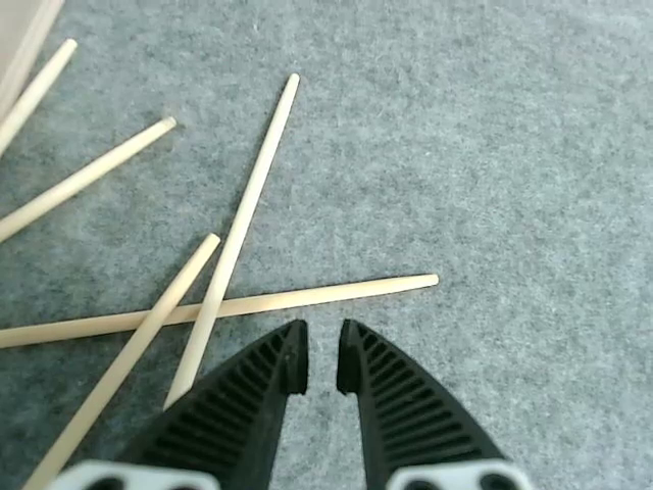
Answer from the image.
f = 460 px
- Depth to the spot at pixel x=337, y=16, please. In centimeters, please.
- The depth is 23.2 cm.
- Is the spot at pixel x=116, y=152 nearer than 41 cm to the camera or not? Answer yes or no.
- Yes
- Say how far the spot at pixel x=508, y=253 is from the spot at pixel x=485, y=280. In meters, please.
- Best guess: 0.018 m.
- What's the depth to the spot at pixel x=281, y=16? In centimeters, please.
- About 22.3 cm.
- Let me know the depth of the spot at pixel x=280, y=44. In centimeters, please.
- It's about 21.6 cm away.
